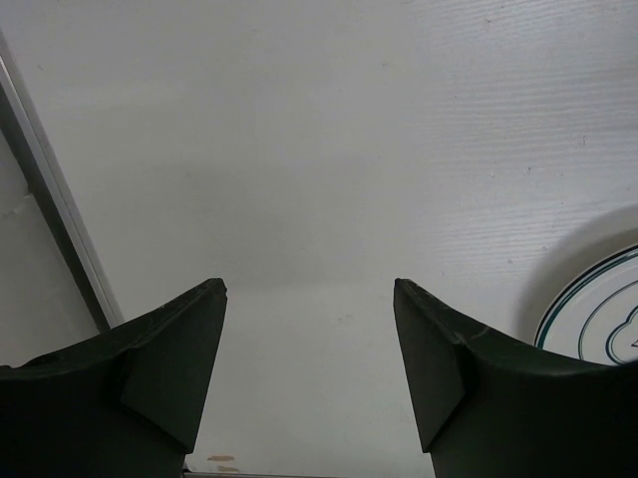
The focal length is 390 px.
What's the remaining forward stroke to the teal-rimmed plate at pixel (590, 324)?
~5.6 centimetres.
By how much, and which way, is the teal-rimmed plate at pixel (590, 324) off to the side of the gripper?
21.1 centimetres right.
